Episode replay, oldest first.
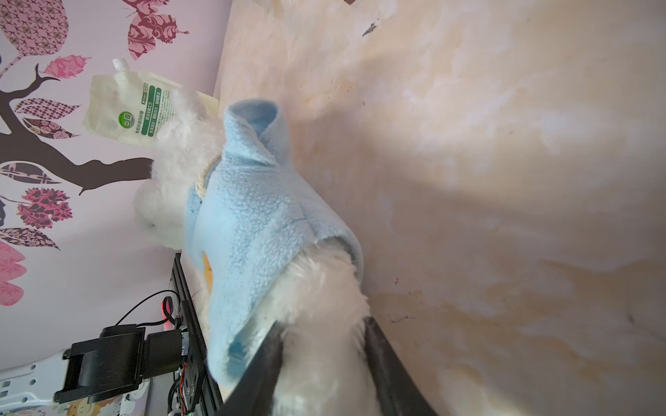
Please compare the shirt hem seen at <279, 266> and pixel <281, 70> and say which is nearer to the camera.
the shirt hem seen at <279, 266>
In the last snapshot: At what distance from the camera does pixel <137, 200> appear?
0.190 metres
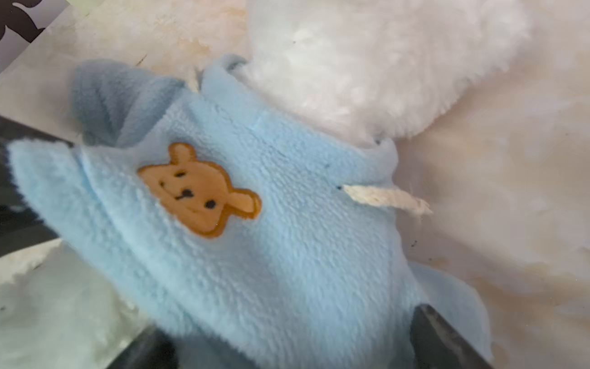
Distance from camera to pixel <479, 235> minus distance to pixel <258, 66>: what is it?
0.030 metres
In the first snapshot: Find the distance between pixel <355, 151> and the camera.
0.180 metres
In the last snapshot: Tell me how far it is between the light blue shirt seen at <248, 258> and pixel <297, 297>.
0.017 metres
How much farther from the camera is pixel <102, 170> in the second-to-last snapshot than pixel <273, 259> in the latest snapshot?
0.461 metres
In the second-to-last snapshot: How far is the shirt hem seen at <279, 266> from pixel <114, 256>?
0.730 metres
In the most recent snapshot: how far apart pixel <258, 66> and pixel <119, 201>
0.071 metres
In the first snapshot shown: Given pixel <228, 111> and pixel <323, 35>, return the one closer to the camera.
pixel <228, 111>
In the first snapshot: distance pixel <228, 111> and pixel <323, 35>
0.162 metres
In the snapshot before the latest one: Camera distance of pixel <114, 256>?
0.596 metres
